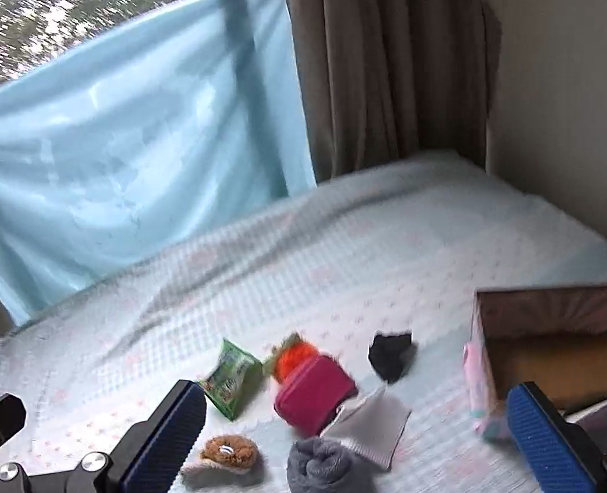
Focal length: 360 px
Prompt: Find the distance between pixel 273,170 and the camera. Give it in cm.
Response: Approx. 110.5 centimetres.

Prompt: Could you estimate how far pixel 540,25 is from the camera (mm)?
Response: Approx. 627 millimetres.

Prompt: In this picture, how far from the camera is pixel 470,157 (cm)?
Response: Approx. 103.3 centimetres.

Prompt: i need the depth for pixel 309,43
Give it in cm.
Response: Approx. 78.5 centimetres.

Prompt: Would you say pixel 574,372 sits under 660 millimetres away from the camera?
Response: Yes.

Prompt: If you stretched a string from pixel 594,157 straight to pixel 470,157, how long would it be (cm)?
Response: Approx. 43.4 centimetres.

